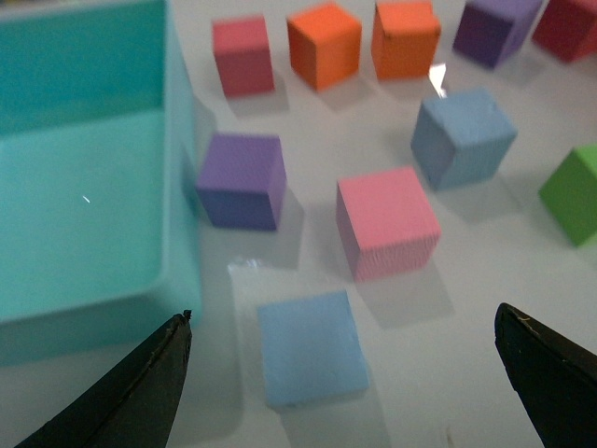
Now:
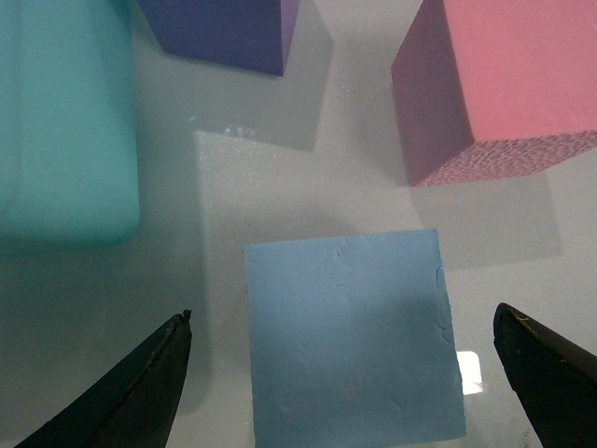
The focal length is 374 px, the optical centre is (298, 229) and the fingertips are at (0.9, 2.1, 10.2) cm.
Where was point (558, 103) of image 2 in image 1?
[397, 227]
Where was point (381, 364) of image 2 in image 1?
[323, 354]
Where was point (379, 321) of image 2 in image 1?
[321, 334]
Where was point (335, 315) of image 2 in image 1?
[300, 333]
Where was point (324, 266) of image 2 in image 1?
[294, 312]
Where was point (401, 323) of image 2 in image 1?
[332, 334]
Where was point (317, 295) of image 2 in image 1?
[291, 325]
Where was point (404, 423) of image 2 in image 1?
[337, 381]
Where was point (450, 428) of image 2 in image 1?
[360, 382]
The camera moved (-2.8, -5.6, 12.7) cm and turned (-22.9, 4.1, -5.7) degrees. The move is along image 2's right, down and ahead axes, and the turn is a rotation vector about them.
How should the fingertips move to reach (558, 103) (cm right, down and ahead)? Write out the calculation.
In image 1: (397, 227)
Lens distortion: small
Without the rotation = (397, 227) rotated by (22.9, -4.1, 5.7) degrees = (383, 80)
Shift in x = 383 - 558 = -175 px
Pixels from centre = 383 - 298 = 85 px
Depth = (focal length · move right - pixels from centre · move ahead) / shift = (374 · (-2.8) - 85 · 12.7) / (-175) = (-1047.2 - 1079.5) / (-175) = -2126.7 / (-175) = 12.2 cm
Right of the camera = (x - centre x) · depth / focal length = (558 - 298) · 12.2 / 374 = 8.5 cm
Down from the camera = (y - centre y) · depth / focal length = (103 - 229) · 12.2 / 374 = -4.1 cm
From the fingertips = (right, down, depth) - fingertips = (8.5, -4.1, 12.2) - (0.9, 2.1, 10.2) = (7.6, -6.2, 2.0) cm
Would closing now pinch that exact spot? no
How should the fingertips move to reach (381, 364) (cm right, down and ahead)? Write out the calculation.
In image 1: (323, 354)
Lens distortion: small
Without the rotation = (323, 354) rotated by (22.9, -4.1, 5.7) degrees = (291, 201)
Shift in y = 201 - 364 = -163 px
Pixels from centre = 201 - 229 = -28 px
Depth = (focal length · move down - pixels from centre · move ahead) / shift = (374 · (-5.6) - (-28) · 12.7) / (-163) = (-2094.4 - (-355.6)) / (-163) = -1738.8 / (-163) = 10.7 cm
Right of the camera = (x - centre x) · depth / focal length = (381 - 298) · 10.7 / 374 = 2.4 cm
Down from the camera = (y - centre y) · depth / focal length = (364 - 229) · 10.7 / 374 = 3.9 cm
From the fingertips = (right, down, depth) - fingertips = (2.4, 3.9, 10.7) - (0.9, 2.1, 10.2) = (1.5, 1.8, 0.5) cm
Would closing now pinch that exact spot? maybe
